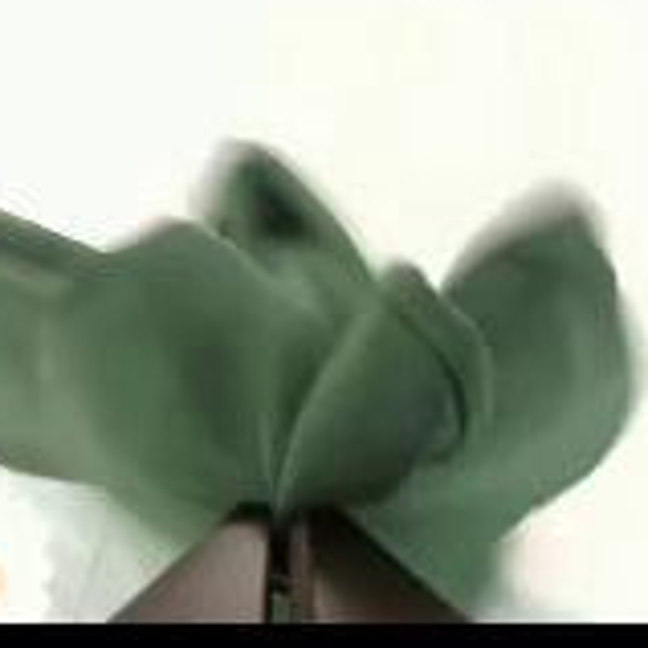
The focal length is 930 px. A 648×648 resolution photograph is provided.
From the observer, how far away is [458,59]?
441 mm

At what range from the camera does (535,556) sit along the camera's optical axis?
0.422 meters

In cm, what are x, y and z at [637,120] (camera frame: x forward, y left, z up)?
(40.4, -13.2, 8.6)

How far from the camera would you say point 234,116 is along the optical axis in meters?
0.499

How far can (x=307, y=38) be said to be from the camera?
478mm

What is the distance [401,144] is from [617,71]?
101mm

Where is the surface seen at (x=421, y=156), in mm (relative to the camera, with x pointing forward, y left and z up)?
(449, -46, 80)

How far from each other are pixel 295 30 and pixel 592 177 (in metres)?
0.172

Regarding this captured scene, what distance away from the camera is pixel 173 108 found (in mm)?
520

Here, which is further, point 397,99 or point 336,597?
point 397,99

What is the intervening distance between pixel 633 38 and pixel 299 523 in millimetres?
309

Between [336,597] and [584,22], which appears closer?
[336,597]

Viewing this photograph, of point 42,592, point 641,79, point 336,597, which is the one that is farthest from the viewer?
point 42,592

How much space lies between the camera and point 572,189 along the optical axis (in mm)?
417

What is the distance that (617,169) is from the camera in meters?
0.409

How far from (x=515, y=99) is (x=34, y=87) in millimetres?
302

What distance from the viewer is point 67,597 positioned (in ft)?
1.792

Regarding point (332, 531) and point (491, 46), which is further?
point (491, 46)

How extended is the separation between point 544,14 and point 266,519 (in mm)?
321

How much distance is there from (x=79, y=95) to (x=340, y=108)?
0.590 ft

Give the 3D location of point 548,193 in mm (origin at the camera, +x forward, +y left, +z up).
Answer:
(422, -99, 58)

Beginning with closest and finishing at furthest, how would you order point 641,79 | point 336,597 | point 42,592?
1. point 336,597
2. point 641,79
3. point 42,592

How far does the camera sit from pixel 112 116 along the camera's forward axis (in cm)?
54.2
